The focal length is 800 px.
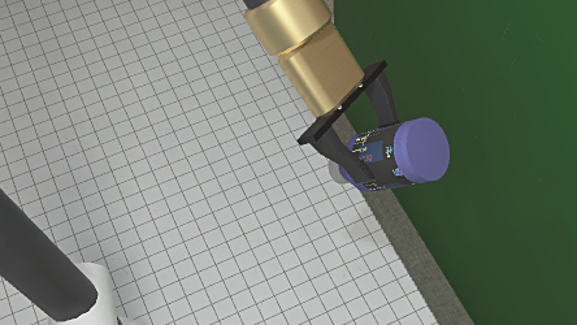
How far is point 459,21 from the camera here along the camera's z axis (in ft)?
3.82

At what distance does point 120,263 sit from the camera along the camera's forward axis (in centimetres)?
98.8

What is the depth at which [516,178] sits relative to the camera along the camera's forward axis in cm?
117.9

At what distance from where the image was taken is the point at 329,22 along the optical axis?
68.2 centimetres

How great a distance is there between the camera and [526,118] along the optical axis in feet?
3.54

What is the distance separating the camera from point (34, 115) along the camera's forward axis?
3.686 feet

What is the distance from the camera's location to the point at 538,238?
118.3cm

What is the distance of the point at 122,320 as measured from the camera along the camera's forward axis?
90.8 cm

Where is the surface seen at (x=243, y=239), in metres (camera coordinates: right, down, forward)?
(-0.054, 0.095, 0.993)

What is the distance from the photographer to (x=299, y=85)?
0.66 metres
